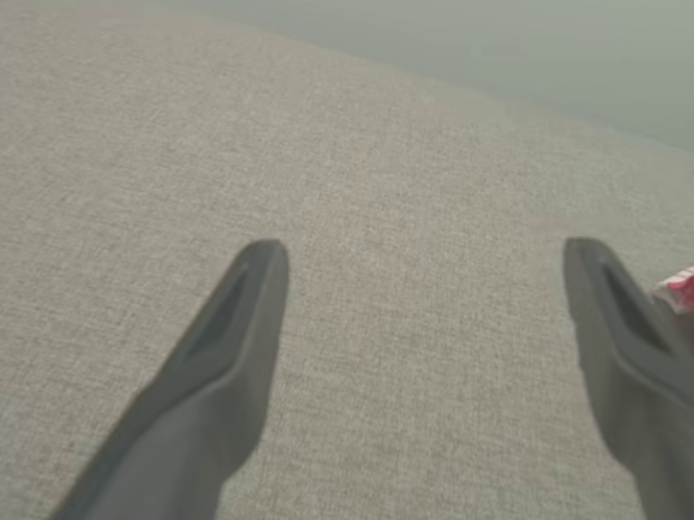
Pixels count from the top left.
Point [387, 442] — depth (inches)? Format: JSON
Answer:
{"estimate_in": 8.2}
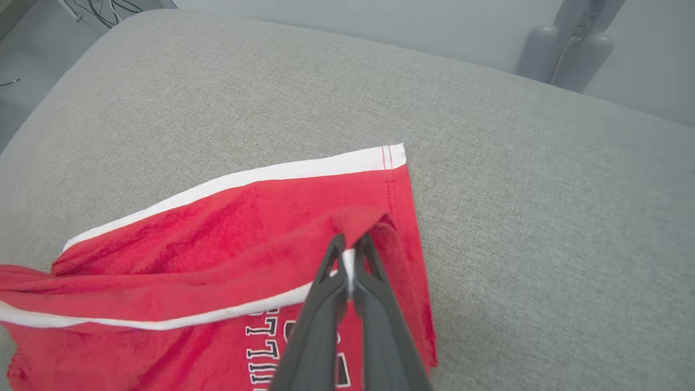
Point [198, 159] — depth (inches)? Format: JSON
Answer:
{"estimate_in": 9.5}
